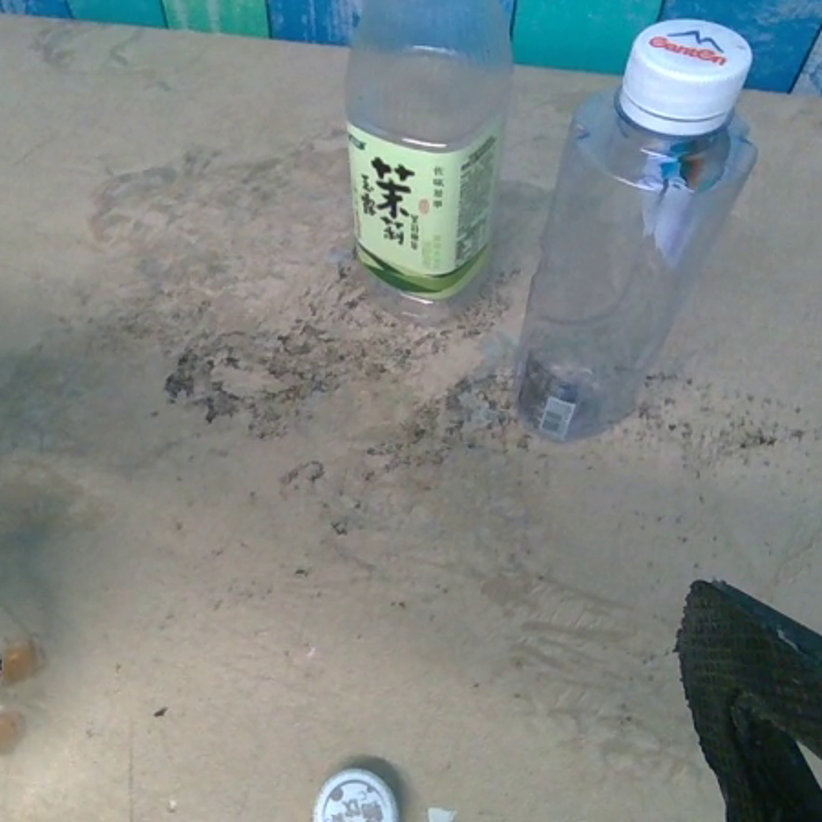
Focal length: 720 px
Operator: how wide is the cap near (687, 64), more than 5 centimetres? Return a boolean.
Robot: False
